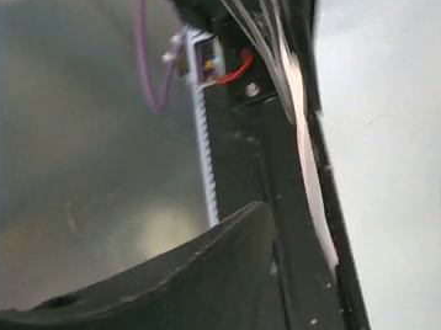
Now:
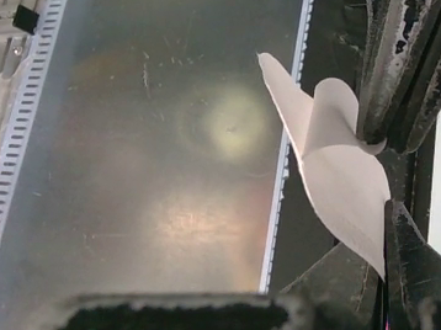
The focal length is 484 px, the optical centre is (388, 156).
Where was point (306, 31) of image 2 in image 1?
[205, 139]
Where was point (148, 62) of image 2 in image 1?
[70, 209]
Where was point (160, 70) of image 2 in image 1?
[84, 213]
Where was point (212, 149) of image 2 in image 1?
hidden
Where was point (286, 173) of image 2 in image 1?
hidden
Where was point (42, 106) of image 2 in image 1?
out of view
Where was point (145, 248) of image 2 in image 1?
out of view
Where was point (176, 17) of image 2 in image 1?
[86, 163]
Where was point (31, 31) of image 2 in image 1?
out of view
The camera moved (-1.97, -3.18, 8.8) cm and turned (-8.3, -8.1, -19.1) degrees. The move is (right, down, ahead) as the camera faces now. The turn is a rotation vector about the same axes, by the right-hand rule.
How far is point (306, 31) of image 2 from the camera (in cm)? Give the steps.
In image 1: (205, 139)
Lens distortion: small
Without the rotation = (205, 139) rotated by (8.3, 8.1, 19.1) degrees = (302, 24)
Shift in y = 24 - 31 = -7 px, too small to triangulate
Depth ≈ 49.2 cm
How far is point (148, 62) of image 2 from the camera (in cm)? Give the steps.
In image 1: (70, 209)
Lens distortion: too large to triangulate
Depth ≈ 54.3 cm
